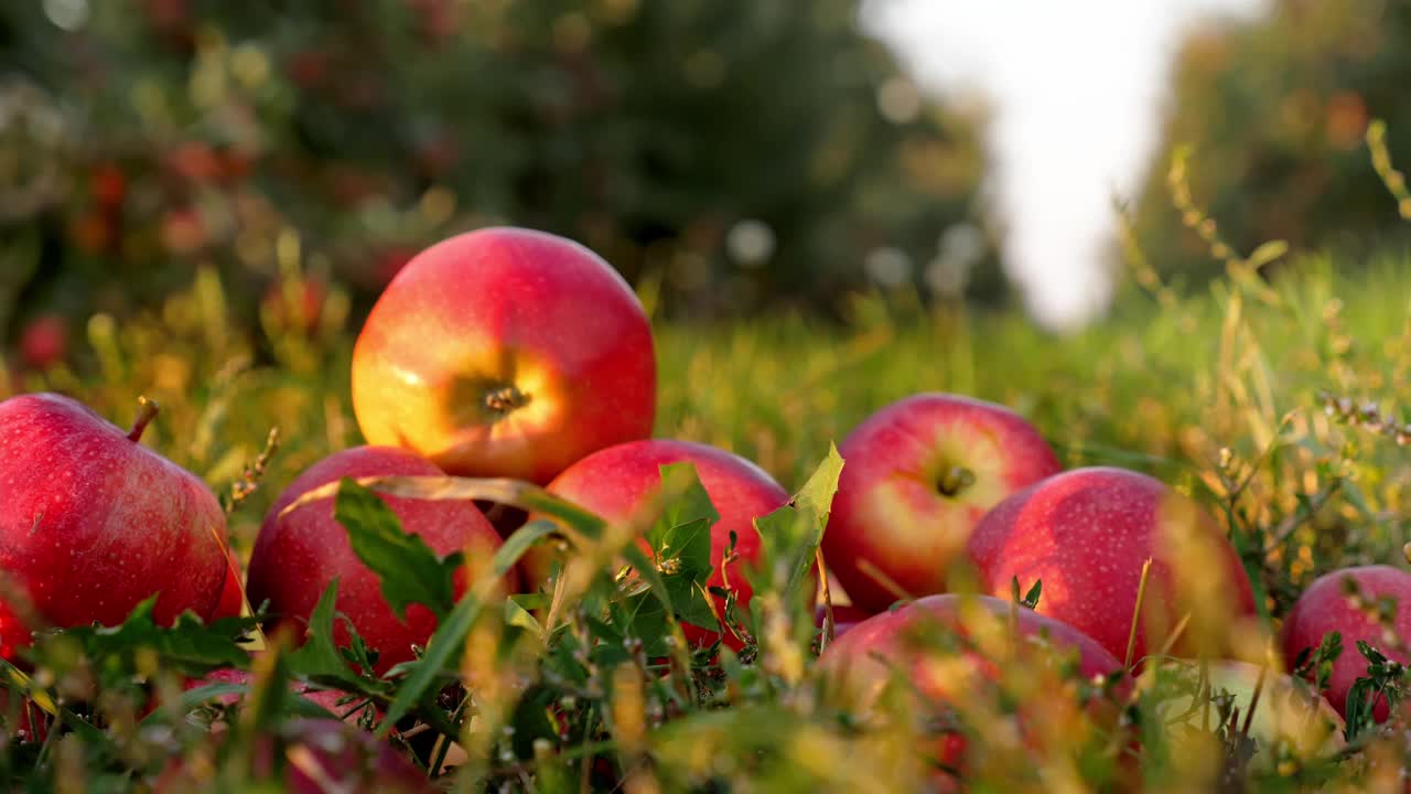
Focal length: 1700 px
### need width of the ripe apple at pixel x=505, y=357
Probably around 7.5 centimeters.

